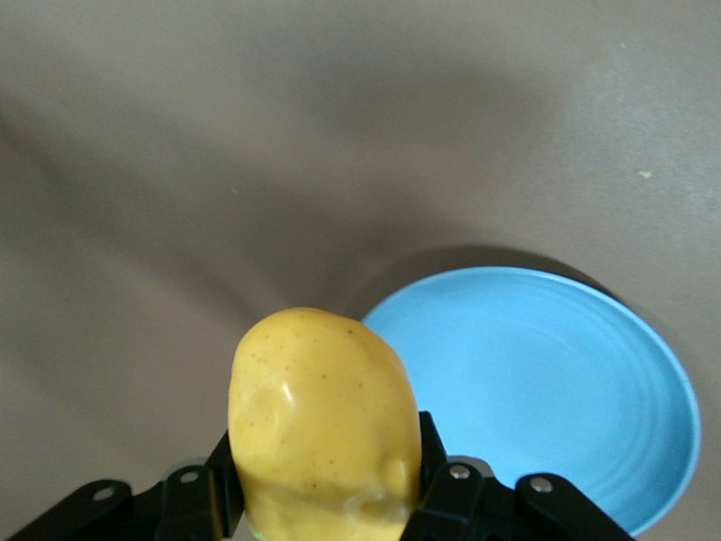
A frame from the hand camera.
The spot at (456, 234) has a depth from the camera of 24.4cm.
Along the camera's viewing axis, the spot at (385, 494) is 11.3cm out.
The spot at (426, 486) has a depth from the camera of 12.2cm.
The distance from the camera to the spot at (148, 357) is 35.7cm.
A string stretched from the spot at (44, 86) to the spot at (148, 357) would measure 21.3cm.
